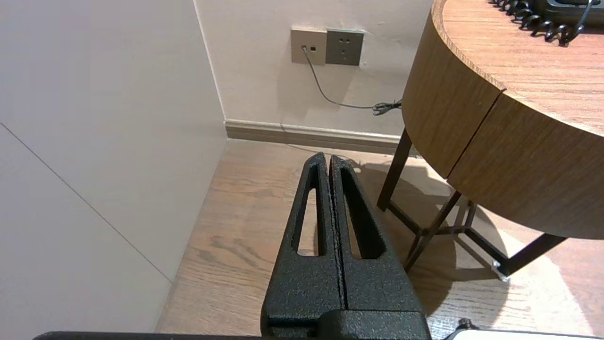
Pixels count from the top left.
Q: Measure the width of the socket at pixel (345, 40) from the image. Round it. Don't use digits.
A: eight centimetres
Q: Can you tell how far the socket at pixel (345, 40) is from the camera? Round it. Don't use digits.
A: seventy-two centimetres
